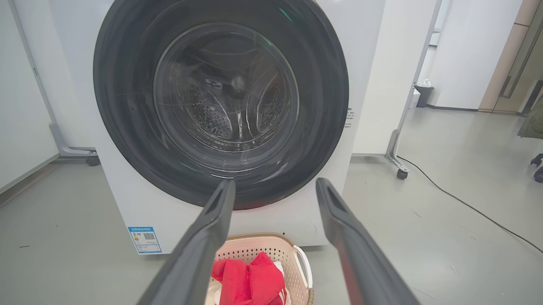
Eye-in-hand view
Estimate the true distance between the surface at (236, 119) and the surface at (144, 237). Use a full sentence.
Between the surface at (236, 119) and the surface at (144, 237), the distance is 40.6 cm.
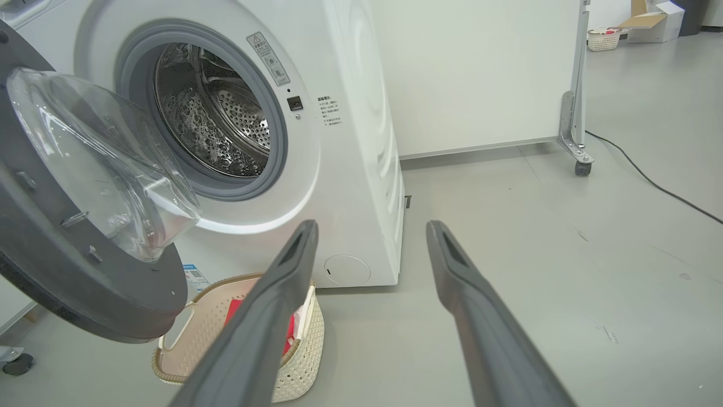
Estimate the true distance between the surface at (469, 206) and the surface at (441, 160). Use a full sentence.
Between the surface at (469, 206) and the surface at (441, 160), the distance is 36.1 cm.
